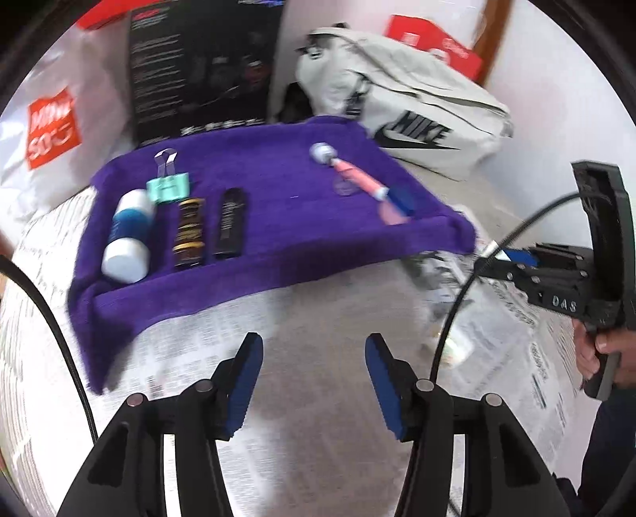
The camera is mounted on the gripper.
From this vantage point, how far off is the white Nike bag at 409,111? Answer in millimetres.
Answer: 270
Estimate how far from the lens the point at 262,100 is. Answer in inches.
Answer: 11.5
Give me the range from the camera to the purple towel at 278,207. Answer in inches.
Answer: 8.8
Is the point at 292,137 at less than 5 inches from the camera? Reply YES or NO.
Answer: NO
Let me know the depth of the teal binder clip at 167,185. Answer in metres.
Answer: 0.199
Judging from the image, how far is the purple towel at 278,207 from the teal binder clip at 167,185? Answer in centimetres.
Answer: 11.8
